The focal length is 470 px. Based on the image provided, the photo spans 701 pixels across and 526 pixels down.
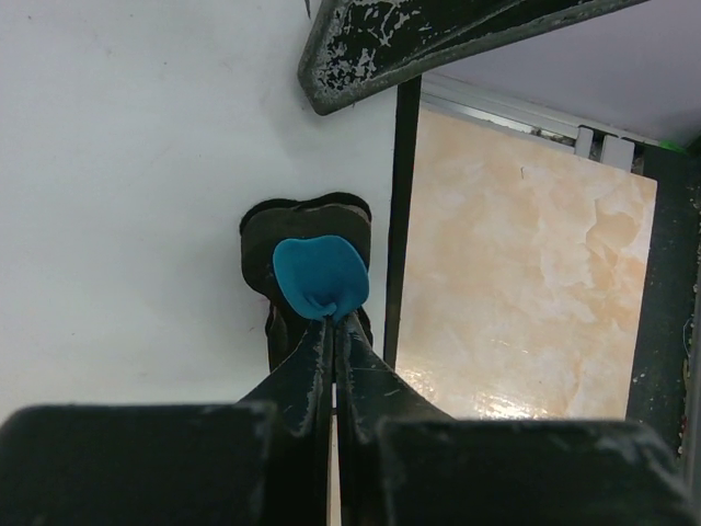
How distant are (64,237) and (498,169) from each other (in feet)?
0.83

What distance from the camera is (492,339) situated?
0.880 ft

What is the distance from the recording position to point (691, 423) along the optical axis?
0.26 meters

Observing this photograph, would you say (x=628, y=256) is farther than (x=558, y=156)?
No

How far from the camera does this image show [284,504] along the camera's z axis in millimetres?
43

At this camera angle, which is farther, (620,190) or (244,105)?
(620,190)

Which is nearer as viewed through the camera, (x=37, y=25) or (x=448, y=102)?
(x=37, y=25)

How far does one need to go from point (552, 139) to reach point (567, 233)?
8.8 cm

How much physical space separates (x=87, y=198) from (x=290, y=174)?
0.06 m

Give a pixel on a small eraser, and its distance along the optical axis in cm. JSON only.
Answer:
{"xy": [322, 274], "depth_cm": 12.1}

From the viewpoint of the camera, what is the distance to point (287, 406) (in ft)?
0.26

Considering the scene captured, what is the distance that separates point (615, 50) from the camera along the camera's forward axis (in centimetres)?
32.3

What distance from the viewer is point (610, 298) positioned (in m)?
0.28

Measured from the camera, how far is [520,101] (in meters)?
0.36

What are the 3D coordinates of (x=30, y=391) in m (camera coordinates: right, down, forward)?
(-0.117, 0.047, 0.167)

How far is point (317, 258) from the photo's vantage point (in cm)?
12.0

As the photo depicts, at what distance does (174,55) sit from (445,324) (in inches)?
7.84

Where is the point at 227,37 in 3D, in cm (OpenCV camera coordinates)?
(-3.3, -5.9, 12.3)
